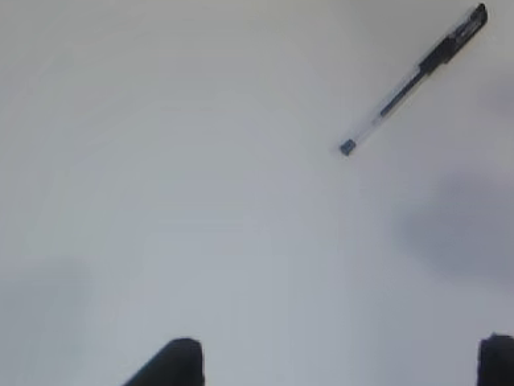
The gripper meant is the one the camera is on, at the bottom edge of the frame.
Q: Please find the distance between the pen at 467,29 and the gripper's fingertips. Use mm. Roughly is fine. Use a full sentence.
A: The Euclidean distance from the gripper fingertips to the pen at 467,29 is 386mm.
